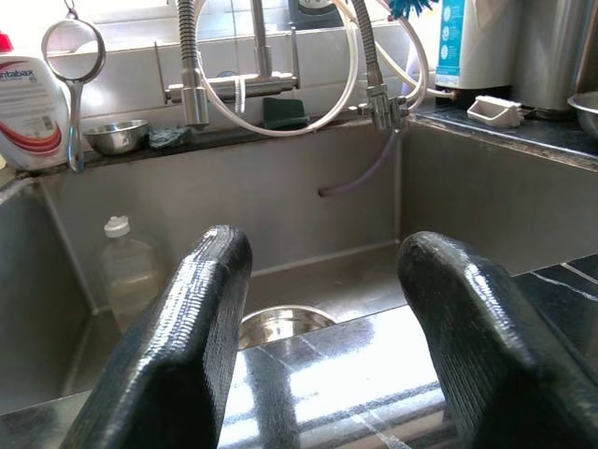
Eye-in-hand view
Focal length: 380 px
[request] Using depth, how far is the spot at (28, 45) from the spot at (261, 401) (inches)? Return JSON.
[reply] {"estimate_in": 21.5}
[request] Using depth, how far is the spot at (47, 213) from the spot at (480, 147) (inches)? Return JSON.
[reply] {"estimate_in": 21.7}
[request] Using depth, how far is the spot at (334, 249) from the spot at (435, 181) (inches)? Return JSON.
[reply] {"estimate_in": 8.2}
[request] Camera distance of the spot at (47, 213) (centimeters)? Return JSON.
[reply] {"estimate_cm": 48.8}
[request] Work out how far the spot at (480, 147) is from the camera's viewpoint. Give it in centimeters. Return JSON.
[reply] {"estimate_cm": 43.5}
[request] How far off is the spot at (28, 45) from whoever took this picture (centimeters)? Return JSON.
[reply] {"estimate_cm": 46.2}
